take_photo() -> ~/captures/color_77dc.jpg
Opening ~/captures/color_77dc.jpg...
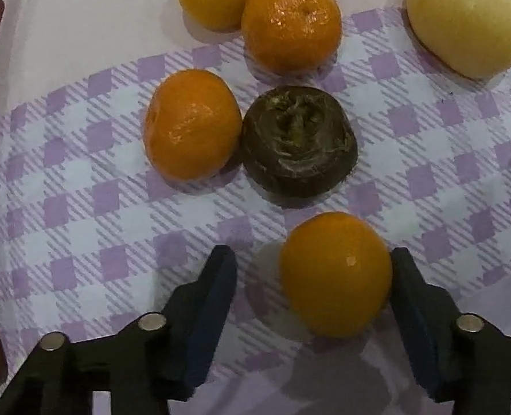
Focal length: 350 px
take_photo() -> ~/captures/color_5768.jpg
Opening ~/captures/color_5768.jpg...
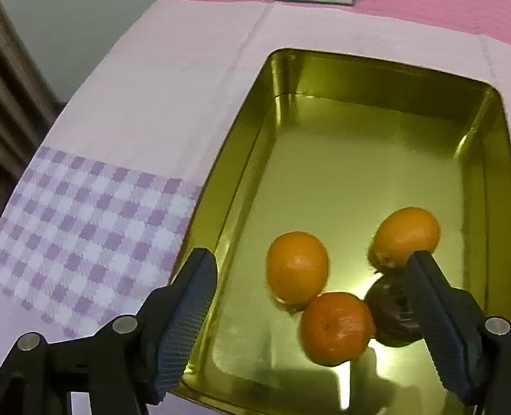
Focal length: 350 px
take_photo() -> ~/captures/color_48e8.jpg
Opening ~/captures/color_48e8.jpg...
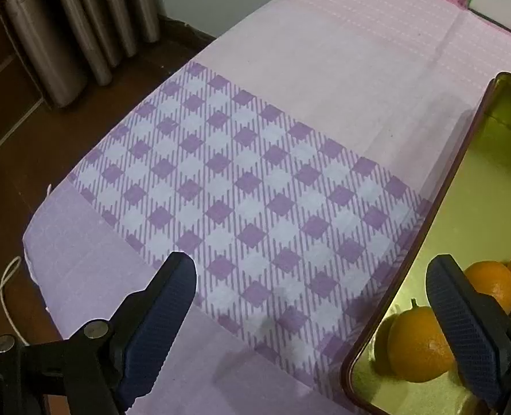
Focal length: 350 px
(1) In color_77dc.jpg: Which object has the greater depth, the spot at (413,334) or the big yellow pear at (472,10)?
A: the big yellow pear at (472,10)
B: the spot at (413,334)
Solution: A
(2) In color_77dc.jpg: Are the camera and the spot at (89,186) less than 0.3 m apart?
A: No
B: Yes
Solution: B
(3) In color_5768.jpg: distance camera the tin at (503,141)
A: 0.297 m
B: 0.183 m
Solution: B
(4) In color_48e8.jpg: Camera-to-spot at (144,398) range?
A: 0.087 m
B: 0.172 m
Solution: B
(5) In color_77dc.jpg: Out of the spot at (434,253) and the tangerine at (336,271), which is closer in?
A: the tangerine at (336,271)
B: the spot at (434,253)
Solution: A
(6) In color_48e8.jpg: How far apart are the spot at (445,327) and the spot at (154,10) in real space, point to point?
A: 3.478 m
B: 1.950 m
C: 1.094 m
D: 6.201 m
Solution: C
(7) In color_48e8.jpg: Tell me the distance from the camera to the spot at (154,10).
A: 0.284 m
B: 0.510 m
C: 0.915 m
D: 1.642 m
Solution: C
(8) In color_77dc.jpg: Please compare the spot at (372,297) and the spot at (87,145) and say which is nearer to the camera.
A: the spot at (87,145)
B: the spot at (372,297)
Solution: B
